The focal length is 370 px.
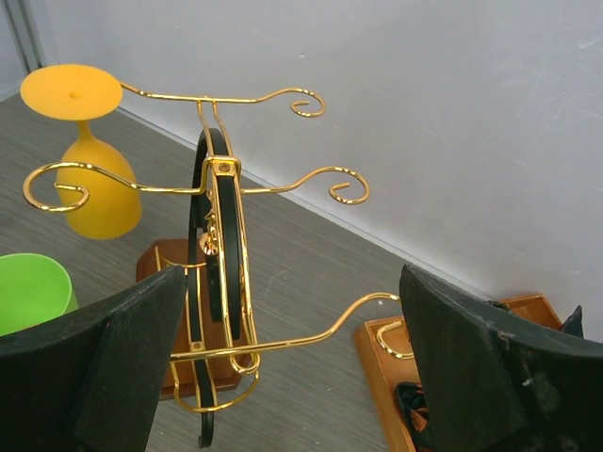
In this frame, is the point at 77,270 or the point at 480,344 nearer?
the point at 480,344

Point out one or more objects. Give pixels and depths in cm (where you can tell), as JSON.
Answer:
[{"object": "glass", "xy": [97, 184]}, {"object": "rack", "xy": [223, 217], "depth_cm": 23.9}]

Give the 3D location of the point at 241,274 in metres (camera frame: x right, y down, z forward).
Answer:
(-0.034, 0.028, 0.233)

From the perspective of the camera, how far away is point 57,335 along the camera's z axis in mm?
78

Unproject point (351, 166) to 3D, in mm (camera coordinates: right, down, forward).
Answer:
(88, -102, 590)

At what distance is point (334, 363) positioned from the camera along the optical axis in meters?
0.501

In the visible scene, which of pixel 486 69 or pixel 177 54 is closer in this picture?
pixel 486 69

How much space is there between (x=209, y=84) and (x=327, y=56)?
205 millimetres

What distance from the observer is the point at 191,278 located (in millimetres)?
476

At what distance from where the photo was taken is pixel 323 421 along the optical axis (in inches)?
17.88

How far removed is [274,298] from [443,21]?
405mm

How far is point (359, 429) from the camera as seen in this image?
1.507 feet

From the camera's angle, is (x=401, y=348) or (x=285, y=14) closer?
(x=285, y=14)

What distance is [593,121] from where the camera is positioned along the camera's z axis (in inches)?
16.49

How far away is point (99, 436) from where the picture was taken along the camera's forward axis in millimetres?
86

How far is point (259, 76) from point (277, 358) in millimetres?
400

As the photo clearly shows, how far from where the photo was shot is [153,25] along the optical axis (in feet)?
1.814

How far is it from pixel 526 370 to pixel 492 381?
1.4 centimetres
